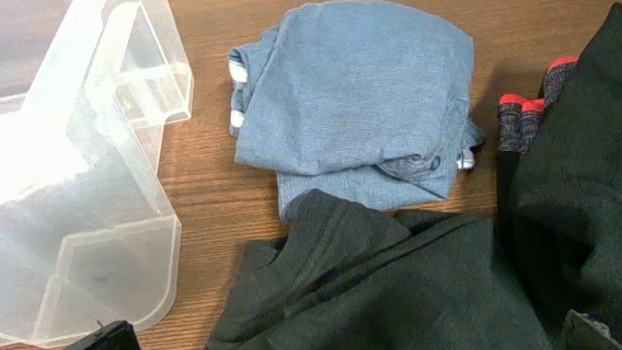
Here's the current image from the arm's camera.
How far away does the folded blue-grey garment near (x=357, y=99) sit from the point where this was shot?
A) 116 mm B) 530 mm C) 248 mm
C

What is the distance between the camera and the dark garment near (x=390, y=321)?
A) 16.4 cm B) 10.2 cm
A

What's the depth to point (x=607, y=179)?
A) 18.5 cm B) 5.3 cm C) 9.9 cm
A

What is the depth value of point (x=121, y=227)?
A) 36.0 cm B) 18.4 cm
B

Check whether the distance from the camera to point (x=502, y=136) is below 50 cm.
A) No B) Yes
B

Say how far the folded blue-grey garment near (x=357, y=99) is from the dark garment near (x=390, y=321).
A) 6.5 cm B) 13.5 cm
B

